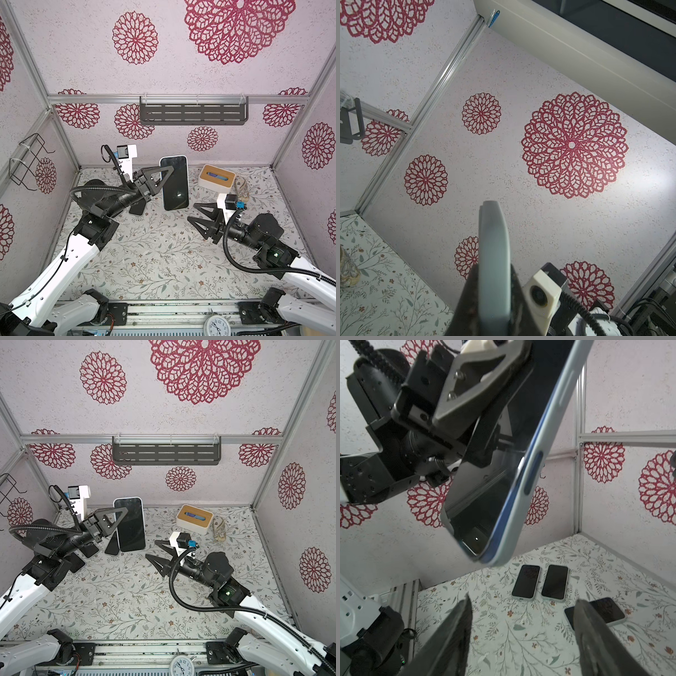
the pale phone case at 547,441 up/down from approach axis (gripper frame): Up by 71 millimetres.
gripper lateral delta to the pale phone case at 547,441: Right by 13 millimetres.
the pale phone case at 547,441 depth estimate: 94 millimetres.
